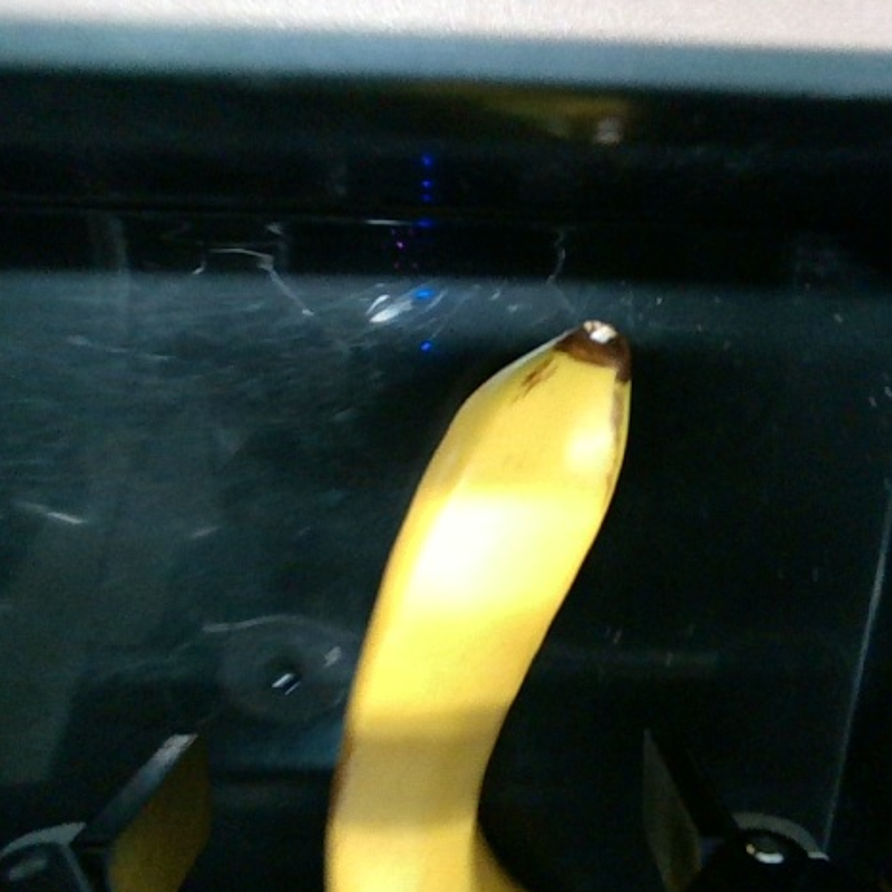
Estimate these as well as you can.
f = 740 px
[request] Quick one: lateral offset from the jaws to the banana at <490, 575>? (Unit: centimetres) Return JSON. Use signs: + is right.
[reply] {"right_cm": 1.3}
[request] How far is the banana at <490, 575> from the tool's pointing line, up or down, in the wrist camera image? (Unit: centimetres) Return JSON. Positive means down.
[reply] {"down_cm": -4.3}
